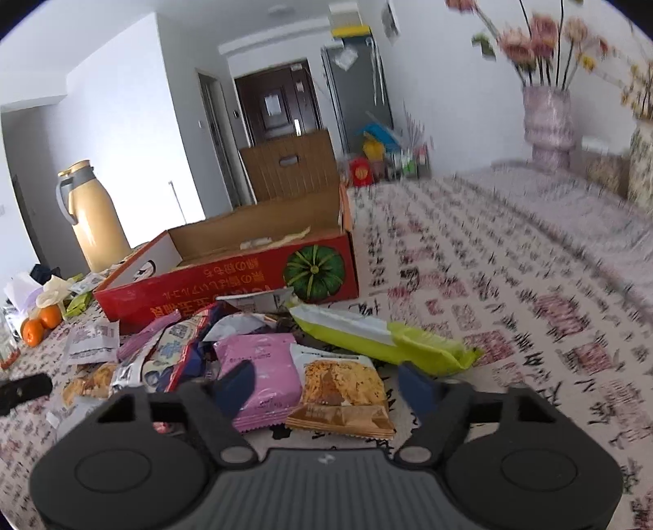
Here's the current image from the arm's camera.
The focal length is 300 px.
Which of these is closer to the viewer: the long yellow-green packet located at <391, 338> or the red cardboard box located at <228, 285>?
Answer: The long yellow-green packet
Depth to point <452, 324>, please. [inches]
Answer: 9.3 inches
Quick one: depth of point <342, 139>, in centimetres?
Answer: 280.2 centimetres
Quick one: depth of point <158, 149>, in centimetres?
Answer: 231.5 centimetres
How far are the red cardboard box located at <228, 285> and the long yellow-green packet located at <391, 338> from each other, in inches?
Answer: 6.9 inches
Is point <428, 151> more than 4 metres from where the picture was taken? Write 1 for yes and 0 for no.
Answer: 0
